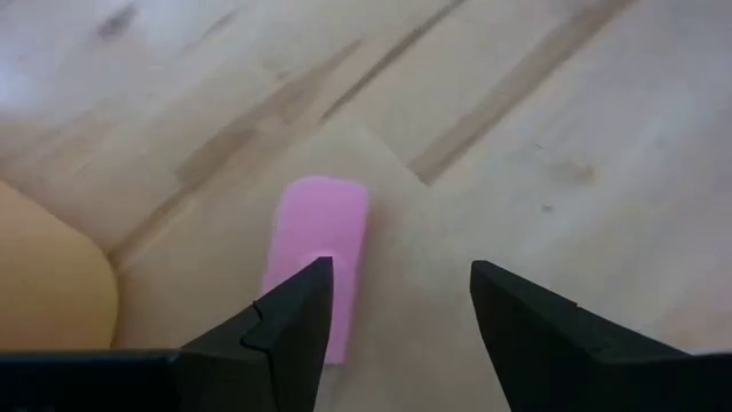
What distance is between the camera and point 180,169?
0.132 meters

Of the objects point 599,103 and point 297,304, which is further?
point 599,103

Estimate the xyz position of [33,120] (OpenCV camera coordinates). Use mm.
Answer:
(-122, -32, 134)

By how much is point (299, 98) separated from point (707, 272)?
161mm

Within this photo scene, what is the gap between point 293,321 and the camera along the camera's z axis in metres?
0.069

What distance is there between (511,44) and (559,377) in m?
0.123

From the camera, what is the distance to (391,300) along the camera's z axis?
0.129 m

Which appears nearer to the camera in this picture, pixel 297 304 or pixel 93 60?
pixel 297 304

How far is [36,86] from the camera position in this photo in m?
0.136

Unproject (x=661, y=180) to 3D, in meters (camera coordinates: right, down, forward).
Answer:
(0.108, -0.011, 0.136)

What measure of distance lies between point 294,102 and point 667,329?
157 mm

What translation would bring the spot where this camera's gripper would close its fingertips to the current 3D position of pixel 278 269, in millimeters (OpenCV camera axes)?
(-41, 2, 17)

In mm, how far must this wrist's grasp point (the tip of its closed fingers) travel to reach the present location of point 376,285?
23

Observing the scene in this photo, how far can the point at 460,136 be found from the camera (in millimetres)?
137

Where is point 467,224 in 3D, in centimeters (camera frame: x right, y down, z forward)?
(3.5, 0.6, 13.2)

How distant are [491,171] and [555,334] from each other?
79mm

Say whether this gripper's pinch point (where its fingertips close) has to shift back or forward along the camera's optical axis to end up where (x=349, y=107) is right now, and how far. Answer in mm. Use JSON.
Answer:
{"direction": "forward", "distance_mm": 29}

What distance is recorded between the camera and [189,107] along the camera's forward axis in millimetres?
136

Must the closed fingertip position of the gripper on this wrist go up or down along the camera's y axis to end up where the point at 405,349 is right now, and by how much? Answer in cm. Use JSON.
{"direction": "down", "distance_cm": 2.9}

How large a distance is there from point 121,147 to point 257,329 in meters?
0.107

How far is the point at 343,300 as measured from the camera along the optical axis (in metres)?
0.125

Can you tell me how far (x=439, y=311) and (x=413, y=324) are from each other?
0.010 metres

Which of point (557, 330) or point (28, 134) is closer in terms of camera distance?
point (557, 330)

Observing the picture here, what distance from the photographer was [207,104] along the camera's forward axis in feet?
0.446

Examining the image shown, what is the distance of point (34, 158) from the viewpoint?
13.1cm
